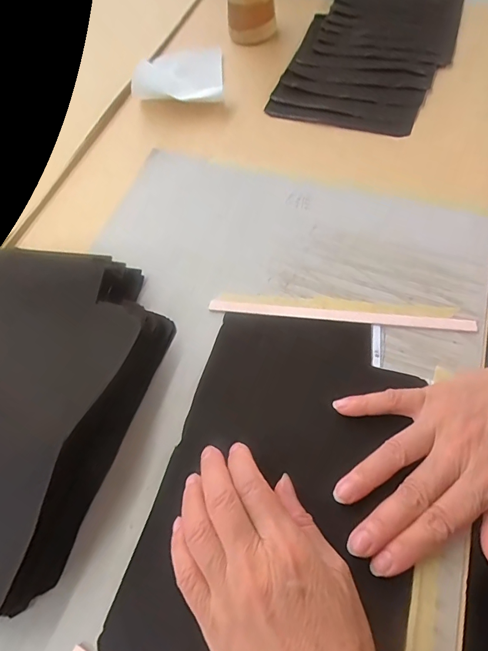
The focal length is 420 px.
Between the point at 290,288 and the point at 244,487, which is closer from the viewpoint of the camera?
the point at 244,487

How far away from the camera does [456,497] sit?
10.04 inches

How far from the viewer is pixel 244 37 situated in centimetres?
54.8

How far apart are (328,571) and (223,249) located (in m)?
0.276

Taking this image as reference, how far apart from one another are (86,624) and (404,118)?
0.535m

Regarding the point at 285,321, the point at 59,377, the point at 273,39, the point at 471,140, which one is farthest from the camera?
the point at 273,39

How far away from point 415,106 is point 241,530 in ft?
1.538

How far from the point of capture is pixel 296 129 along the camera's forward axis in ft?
1.555

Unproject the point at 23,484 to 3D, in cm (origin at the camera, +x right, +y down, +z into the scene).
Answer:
(-14.5, 10.5, 27.4)

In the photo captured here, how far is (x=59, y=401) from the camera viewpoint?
29.6 cm

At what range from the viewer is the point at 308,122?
0.467m

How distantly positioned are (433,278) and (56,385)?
1.040 ft

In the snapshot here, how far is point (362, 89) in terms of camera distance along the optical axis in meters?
0.482

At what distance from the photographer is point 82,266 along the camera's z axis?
343 mm

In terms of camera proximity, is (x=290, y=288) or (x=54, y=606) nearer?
(x=54, y=606)

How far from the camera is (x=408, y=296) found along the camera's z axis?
1.164 feet

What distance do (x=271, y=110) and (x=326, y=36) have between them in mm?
144

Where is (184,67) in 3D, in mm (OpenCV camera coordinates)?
(-75, -322, 521)

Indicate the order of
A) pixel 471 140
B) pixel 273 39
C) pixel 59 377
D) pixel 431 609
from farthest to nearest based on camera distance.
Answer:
pixel 273 39, pixel 471 140, pixel 59 377, pixel 431 609

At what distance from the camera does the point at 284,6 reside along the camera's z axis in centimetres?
56.0

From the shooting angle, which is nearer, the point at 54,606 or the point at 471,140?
the point at 54,606

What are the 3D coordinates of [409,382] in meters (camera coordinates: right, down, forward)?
(0.126, 0.044, 0.317)

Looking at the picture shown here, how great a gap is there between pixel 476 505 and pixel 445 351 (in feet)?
0.390
